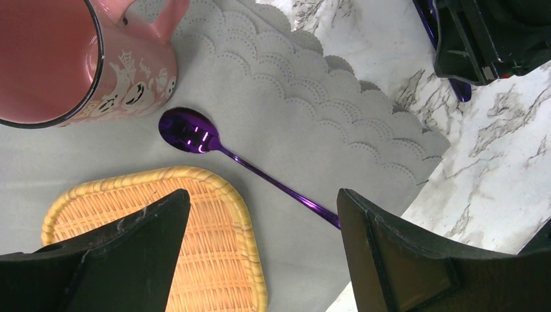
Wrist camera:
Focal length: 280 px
The depth of the spot at x=82, y=108 is 14.7 centimetres.
Of the two, the wicker plate at x=215, y=254 and the spot at x=80, y=28, the farther is the wicker plate at x=215, y=254.
In camera coordinates, the spot at x=470, y=193 has a depth of 28.7 centimetres.
The spot at x=459, y=288 appears at a camera distance of 5.4 centimetres.
The camera depth at the spot at x=64, y=219 is 26.4 centimetres.
The spot at x=172, y=130 is at a depth of 24.2 centimetres.
Seen from the camera, the spot at x=422, y=96 lies at a depth of 26.6 centimetres.
